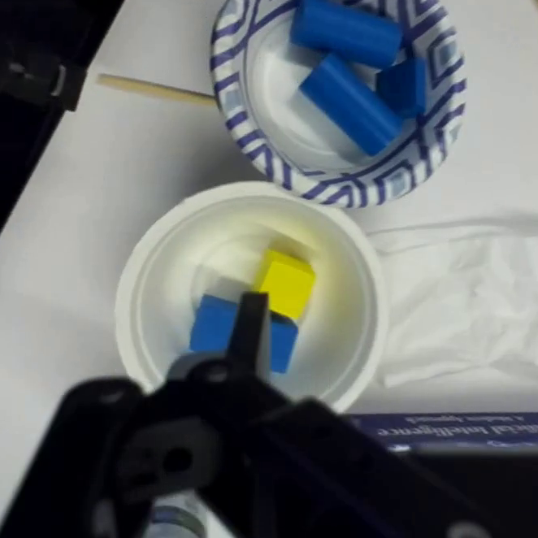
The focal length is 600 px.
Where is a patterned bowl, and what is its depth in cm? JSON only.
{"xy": [298, 149], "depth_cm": 38.2}
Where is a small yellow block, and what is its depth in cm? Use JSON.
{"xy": [284, 280], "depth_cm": 38.2}
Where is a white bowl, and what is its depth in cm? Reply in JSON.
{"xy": [197, 254], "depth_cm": 37.8}
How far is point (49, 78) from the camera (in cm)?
23.8
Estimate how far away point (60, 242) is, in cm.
37.3
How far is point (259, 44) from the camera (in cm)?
36.0
